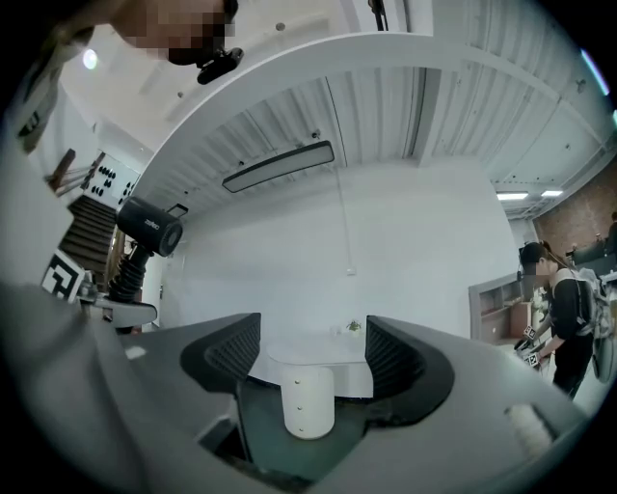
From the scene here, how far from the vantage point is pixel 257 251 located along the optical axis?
5.726 ft

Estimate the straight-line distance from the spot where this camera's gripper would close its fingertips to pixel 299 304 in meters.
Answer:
1.399

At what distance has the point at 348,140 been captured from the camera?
51.64 inches

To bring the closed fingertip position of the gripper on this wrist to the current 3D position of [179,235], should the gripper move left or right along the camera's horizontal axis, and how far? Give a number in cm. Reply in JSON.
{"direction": "left", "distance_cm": 23.5}

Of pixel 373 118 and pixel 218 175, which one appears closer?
pixel 373 118

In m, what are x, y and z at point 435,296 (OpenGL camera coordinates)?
(1.089, -0.464, -1.005)

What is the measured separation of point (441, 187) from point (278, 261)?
2.022m

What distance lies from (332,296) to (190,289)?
7.894ft

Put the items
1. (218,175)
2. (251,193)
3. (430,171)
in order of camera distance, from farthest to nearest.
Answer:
(251,193)
(218,175)
(430,171)

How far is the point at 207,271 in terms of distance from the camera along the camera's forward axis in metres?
1.975

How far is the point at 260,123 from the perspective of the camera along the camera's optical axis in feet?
3.544

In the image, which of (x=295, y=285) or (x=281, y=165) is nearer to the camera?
(x=281, y=165)

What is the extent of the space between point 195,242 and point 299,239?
7.208 ft

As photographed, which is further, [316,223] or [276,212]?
[276,212]

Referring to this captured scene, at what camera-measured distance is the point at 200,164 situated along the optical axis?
1424 mm

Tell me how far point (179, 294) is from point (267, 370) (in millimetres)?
2217

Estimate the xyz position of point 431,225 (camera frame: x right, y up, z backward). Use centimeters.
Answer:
(117.8, 18.2, -118.0)

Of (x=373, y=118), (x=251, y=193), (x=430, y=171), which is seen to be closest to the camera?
(x=373, y=118)

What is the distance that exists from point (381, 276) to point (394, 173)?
1189mm

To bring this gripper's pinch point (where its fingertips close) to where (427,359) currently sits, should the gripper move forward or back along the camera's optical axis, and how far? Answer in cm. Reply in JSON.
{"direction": "back", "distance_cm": 7.0}

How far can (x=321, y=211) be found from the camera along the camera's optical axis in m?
1.614

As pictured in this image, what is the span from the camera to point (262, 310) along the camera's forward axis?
4.902ft

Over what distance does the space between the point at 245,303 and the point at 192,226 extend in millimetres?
2239

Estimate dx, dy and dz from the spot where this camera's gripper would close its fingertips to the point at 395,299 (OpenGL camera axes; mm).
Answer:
(746, -434, -1014)

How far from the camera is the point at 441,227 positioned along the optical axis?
3.739 feet

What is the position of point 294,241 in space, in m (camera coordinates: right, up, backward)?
(-0.184, 0.024, -1.613)

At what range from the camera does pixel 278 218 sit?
1791 millimetres
